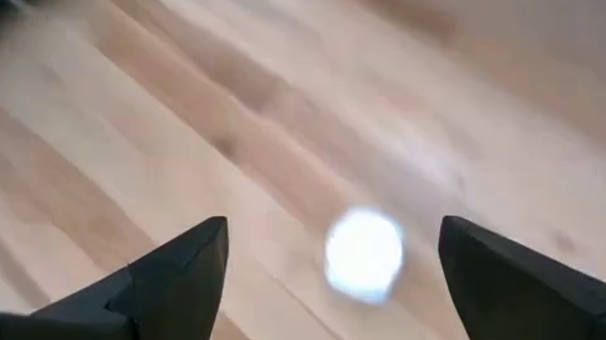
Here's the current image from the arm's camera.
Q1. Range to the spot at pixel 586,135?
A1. 29.9 centimetres

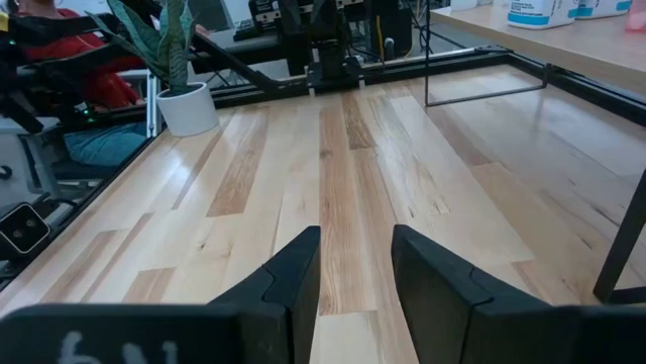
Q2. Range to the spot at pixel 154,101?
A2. 63.2 centimetres

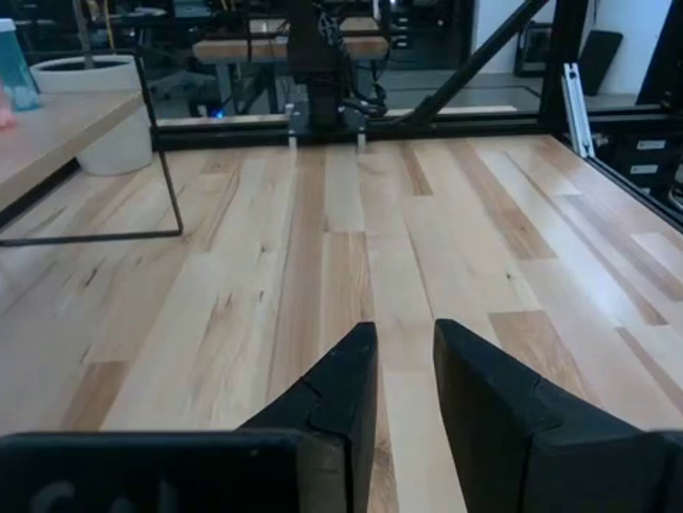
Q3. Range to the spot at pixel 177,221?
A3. 49.5 centimetres

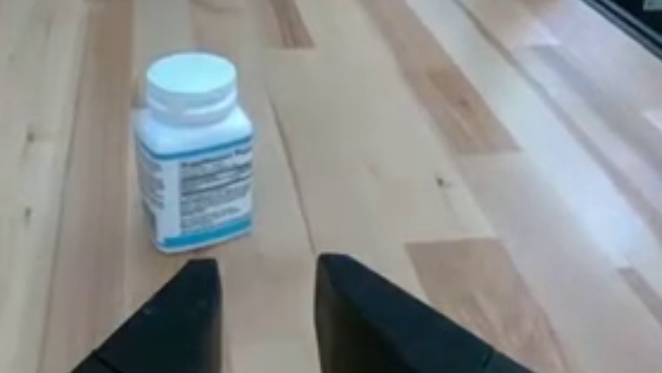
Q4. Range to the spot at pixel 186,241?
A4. 35.5 centimetres

